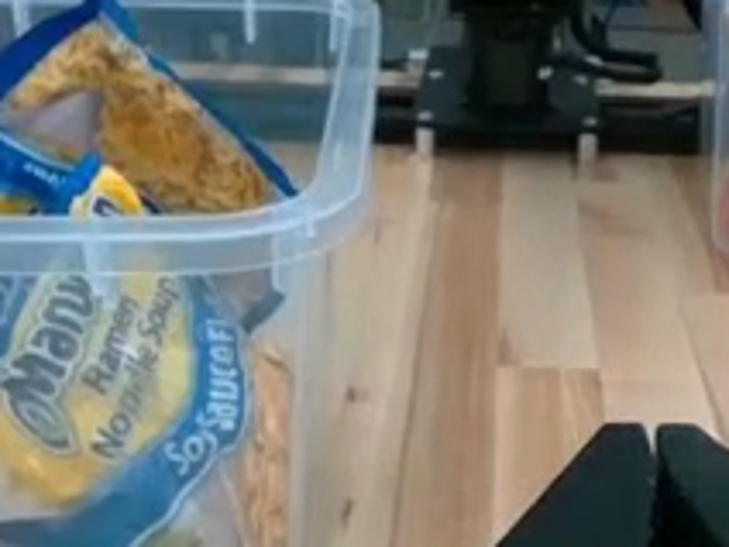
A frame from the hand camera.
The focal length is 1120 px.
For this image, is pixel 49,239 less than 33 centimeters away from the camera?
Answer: yes
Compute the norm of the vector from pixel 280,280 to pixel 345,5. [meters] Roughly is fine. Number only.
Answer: 0.24
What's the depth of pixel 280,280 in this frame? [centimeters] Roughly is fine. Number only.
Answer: 25
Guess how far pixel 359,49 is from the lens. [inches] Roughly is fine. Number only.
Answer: 15
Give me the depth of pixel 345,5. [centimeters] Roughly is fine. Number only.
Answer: 46
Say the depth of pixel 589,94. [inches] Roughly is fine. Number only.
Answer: 31
